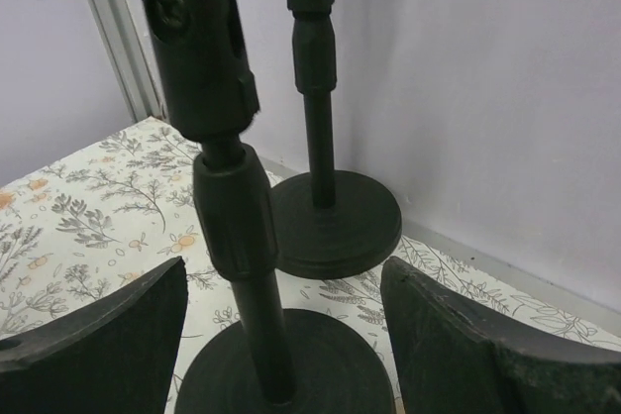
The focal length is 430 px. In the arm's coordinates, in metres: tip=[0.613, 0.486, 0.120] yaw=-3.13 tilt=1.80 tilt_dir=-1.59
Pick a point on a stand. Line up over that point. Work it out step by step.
Stand: at (338, 211)
Where the gripper would land: (283, 266)
Gap right in the picture ~ 0.030 m
Gap up in the picture ~ 0.140 m
Picture right, in the arm's axes = (cos(yaw), sin(yaw)) = (cos(-3.13), sin(-3.13)) = (-1.000, -0.012)
Picture up, in the arm's axes = (-sin(yaw), cos(yaw)) = (0.012, -1.000)
Move = gap right * picture right + gap up * picture up = 0.030 * (-1.000, -0.012) + 0.140 * (0.012, -1.000) = (-0.028, -0.140) m
Goal = tip + move = (0.613, 0.486) + (-0.028, -0.140) = (0.585, 0.346) m
Distance to move = sqrt((-0.028)**2 + (-0.140)**2) = 0.143 m
Already lined up (within 0.02 m)? 0.143 >= 0.02, so no
